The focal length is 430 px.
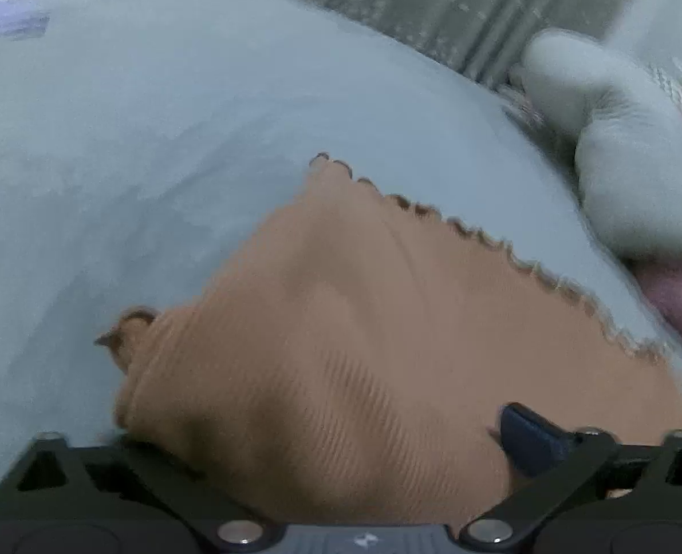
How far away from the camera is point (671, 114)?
0.496 m

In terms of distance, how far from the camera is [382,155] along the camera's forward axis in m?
0.382

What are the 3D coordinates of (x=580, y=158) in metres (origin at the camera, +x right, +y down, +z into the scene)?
(0.411, -0.212, 0.633)

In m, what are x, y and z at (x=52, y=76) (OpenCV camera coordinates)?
(-0.244, -0.171, 0.267)

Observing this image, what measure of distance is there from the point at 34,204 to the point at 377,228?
182mm

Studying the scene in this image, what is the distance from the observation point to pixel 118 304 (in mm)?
157

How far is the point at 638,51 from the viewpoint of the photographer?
5.508ft

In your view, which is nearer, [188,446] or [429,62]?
[188,446]

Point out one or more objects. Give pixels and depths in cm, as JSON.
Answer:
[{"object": "grey bed", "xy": [118, 169], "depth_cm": 21.7}]

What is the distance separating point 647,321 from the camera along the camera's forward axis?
16.18 inches

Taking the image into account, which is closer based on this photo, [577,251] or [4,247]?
[4,247]

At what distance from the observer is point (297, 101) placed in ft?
1.317

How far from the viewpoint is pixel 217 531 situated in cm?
5.7

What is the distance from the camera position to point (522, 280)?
10.90 inches

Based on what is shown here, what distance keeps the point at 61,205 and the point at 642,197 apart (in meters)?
0.623

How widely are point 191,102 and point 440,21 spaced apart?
2085 millimetres

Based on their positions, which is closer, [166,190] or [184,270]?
[184,270]

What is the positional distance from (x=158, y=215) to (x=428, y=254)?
0.152 meters
